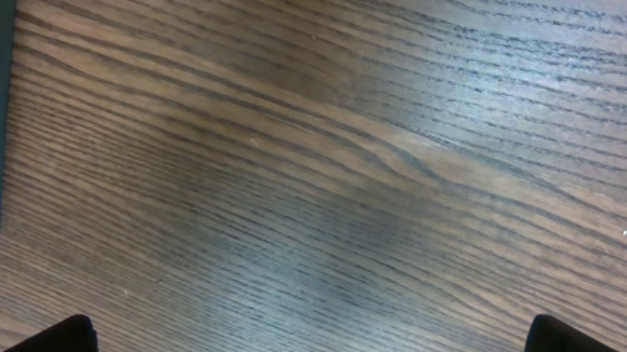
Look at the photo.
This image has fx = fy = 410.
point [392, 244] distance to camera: 6.7 inches
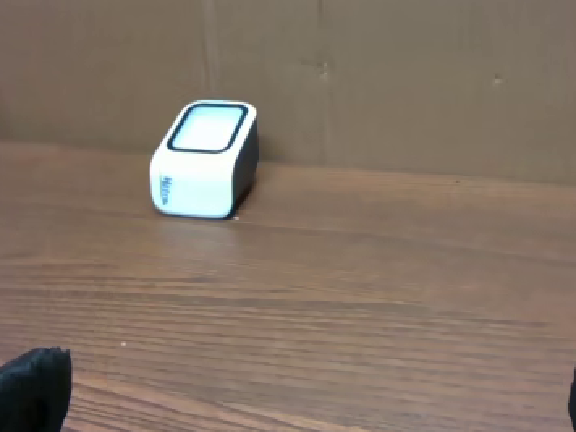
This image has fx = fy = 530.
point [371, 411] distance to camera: 12.6 inches
